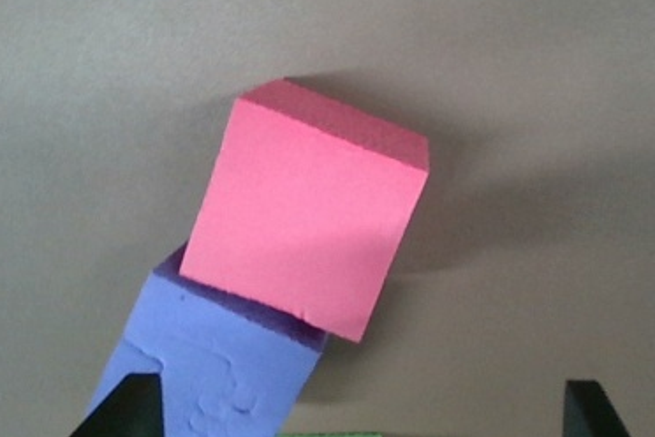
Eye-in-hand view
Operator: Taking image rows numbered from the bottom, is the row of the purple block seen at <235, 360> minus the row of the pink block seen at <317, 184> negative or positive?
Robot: Negative.
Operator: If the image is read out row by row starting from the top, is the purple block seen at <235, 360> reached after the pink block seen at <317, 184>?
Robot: Yes.
